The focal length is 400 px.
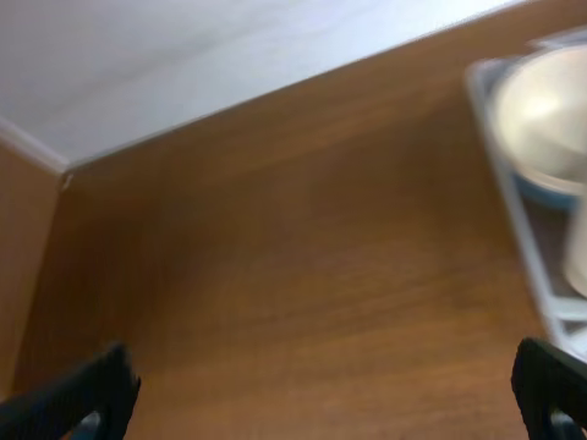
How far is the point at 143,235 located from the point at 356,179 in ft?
1.148

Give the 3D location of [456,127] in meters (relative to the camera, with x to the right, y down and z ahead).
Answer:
(0.217, -0.123, 0.508)

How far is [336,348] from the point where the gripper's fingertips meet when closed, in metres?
0.371

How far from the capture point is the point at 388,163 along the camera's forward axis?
0.527 m

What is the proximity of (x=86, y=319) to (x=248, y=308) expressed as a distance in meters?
0.275

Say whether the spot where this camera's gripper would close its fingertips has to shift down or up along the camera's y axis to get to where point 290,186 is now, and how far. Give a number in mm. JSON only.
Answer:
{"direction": "up", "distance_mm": 82}

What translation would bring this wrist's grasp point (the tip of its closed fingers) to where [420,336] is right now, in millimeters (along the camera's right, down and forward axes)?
(128, 92, 320)

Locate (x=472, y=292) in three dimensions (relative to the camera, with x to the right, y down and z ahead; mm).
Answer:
(194, 78, 411)

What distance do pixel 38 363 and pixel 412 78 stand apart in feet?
2.283

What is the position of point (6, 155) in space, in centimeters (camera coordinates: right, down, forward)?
(-47.9, -10.8, 70.8)

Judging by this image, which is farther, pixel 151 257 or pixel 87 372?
pixel 151 257

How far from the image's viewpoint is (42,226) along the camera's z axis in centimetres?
73.7

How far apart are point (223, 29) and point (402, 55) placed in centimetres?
27.2

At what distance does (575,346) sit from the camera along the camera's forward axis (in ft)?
1.150

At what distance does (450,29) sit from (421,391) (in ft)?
1.700

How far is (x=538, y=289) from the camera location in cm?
38.6

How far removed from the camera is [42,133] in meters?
0.730

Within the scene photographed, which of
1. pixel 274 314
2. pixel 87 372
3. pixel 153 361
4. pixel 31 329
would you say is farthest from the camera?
pixel 31 329

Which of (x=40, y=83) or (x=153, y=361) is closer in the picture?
(x=153, y=361)

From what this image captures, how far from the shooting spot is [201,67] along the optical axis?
633 mm

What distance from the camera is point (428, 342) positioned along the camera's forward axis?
40.8 cm

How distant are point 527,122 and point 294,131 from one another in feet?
1.088

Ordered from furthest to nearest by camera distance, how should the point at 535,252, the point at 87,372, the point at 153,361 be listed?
1. the point at 153,361
2. the point at 535,252
3. the point at 87,372

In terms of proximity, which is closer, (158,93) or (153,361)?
(153,361)

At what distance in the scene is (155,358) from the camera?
539mm

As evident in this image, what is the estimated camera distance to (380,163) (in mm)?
531

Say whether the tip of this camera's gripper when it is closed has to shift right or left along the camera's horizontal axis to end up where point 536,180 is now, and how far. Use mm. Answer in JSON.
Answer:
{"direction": "right", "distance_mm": 221}
